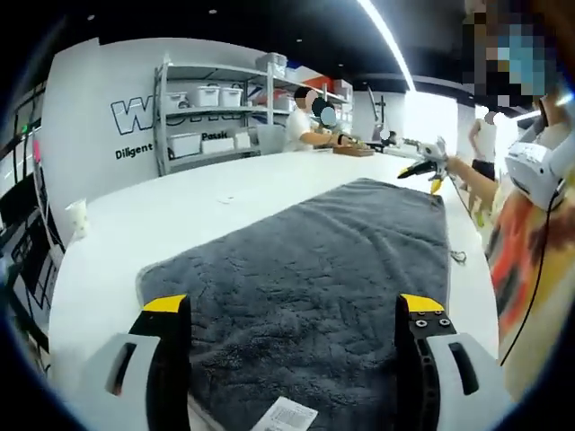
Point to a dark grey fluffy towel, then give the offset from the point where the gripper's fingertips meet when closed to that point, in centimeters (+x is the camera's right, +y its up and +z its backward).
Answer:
(305, 269), offset (2.1, -1.8, -10.5)

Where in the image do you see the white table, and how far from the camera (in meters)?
(179, 215), 0.375 meters

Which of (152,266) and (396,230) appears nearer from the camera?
(152,266)

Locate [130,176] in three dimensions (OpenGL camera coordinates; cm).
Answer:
(-203.4, 48.1, -173.9)

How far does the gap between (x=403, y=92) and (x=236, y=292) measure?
21.180 ft

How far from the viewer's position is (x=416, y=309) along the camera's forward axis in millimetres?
74

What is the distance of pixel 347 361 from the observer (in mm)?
117

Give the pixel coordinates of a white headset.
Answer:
(539, 166)

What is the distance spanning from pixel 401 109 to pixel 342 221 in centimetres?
607.7

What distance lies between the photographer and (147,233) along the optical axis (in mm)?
299

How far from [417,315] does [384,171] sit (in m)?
0.908

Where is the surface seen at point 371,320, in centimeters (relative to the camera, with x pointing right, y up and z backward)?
(7.9, -10.4, -15.5)

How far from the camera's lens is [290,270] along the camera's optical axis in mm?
228

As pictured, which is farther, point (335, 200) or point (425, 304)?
point (335, 200)

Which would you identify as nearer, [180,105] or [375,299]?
[375,299]

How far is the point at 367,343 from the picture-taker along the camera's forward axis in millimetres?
131

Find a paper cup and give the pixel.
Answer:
(75, 215)

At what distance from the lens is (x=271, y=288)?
0.200 meters

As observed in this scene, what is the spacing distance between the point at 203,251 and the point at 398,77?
5943mm

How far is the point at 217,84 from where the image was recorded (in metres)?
2.236

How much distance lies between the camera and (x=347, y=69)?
377.6 cm
